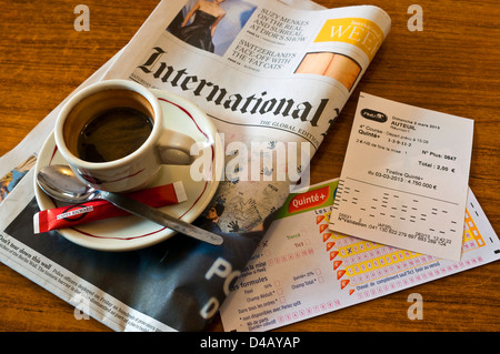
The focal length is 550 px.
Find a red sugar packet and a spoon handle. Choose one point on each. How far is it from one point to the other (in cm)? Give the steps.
Red sugar packet: at (106, 208), depth ≈ 35.7 cm
Spoon handle: at (161, 218), depth ≈ 35.0 cm
Gap in the image plane ≈ 3.7 cm
Depth gap = 35.7 - 35.0 = 0.7 cm
Total distance = sqrt(gap in the image plane^2 + depth gap^2) = sqrt(3.7^2 + 0.7^2) = 3.8 cm
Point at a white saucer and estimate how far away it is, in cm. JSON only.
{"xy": [168, 174], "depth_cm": 37.5}
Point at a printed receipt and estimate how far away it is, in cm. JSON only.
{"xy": [405, 178], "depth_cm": 39.5}
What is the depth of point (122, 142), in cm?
35.5
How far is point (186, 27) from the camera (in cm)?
44.5
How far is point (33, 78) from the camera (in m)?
0.43
